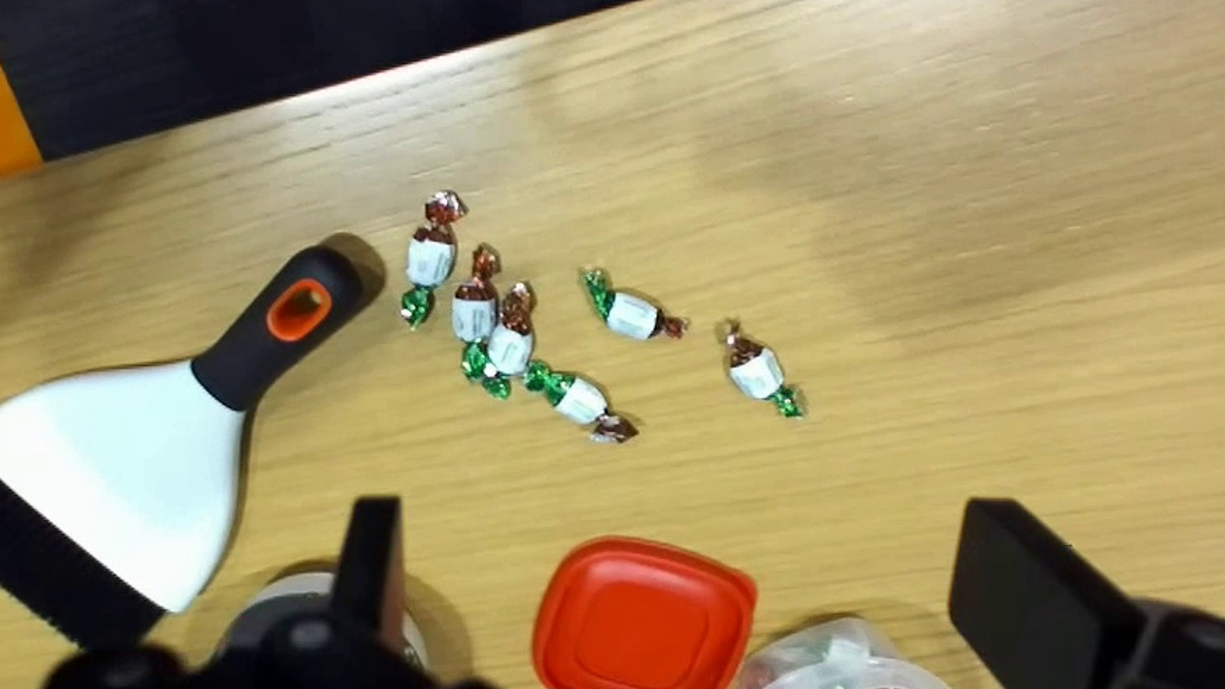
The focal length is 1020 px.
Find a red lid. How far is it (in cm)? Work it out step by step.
Position in the image: (640, 636)
Endpoints: (543, 599), (736, 663)
Span in pixels = √((736 − 543)² + (663 − 599)²) = 203 px
Physical span ≈ 11.5 cm
Depth = focal length × physical span / span in pixels = 1020 × 11.5 / 203 = 57.8 cm
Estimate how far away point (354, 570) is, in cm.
13.1
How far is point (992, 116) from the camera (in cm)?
43.9
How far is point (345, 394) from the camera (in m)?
0.525
